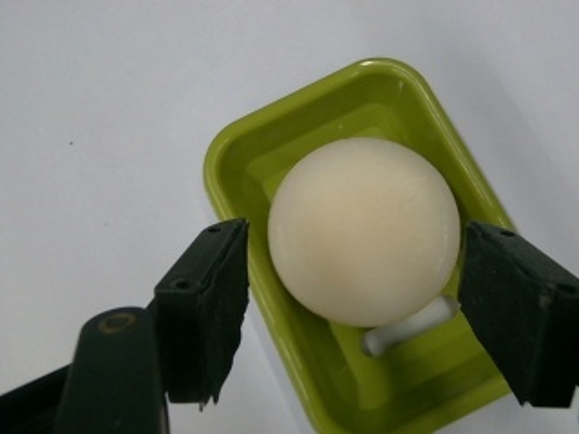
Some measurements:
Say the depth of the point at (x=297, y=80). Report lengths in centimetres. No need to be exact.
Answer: Roughly 19 centimetres.
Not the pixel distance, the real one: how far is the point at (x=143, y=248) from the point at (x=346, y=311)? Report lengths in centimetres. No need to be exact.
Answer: Roughly 10 centimetres.
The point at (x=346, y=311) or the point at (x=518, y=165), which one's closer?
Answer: The point at (x=346, y=311).
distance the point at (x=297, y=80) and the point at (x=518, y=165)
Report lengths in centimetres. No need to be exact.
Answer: Roughly 11 centimetres.
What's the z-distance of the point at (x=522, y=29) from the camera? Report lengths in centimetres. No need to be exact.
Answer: Roughly 18 centimetres.
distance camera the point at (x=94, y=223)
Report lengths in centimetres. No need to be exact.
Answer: Roughly 19 centimetres.
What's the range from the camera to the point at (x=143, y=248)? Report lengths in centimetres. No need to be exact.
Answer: Roughly 19 centimetres.
